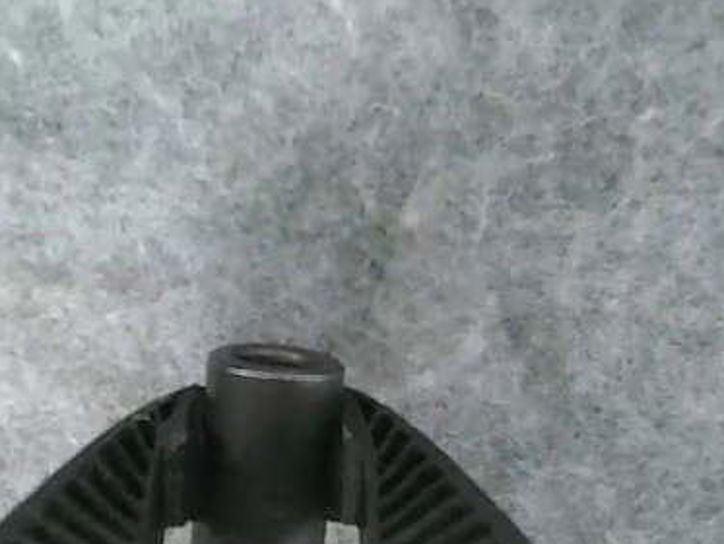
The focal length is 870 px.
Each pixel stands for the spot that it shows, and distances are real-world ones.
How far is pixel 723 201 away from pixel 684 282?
14 mm

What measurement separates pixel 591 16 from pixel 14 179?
0.09m

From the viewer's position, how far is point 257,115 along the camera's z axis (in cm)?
13.5

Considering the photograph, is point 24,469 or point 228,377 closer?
point 228,377

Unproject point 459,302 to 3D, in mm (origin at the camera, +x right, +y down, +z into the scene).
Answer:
(16, 5, 141)

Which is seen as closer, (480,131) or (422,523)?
(422,523)

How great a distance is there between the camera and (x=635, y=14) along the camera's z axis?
0.13m

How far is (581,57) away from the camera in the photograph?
0.14 metres

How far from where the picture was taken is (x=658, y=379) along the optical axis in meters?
0.14

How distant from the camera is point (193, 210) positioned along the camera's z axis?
0.451ft

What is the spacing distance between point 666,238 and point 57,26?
3.93 inches

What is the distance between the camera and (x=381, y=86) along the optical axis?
0.443 ft

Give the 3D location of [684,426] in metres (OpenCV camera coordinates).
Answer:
(0.053, 0.025, 0.146)

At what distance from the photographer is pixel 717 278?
142mm

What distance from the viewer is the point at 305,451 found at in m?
0.12

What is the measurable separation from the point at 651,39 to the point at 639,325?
44 mm

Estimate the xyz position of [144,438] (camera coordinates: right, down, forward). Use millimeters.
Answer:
(-28, 22, 113)

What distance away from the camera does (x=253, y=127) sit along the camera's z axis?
0.14m

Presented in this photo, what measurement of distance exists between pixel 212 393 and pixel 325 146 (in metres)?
0.04

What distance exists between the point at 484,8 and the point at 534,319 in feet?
0.16

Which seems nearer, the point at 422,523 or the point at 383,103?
the point at 422,523
